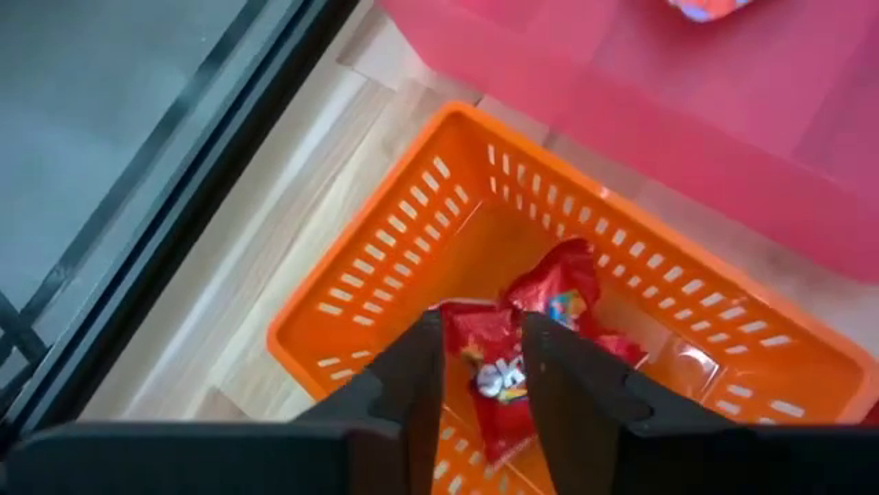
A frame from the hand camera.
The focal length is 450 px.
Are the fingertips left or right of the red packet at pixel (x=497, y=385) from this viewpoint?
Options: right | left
left
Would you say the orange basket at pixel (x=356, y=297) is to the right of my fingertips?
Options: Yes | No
No
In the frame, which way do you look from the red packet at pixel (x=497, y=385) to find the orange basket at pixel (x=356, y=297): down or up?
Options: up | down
up
